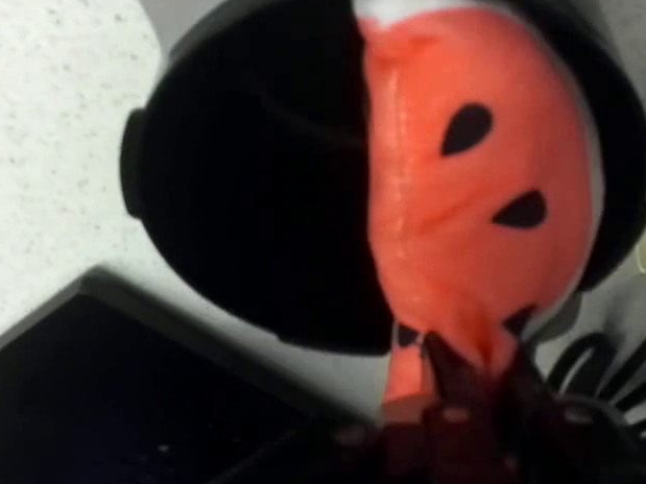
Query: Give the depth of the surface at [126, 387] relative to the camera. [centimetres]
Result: I'd say 35.5 centimetres.
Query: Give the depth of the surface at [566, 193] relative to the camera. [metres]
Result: Close to 0.138 metres.
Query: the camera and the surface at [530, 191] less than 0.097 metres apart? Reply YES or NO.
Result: NO
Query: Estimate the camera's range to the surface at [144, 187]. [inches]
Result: Approximately 6.5 inches.
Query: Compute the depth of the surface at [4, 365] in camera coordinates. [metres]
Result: It's roughly 0.345 metres from the lens.
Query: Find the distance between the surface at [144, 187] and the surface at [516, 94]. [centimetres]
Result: approx 8.0 centimetres
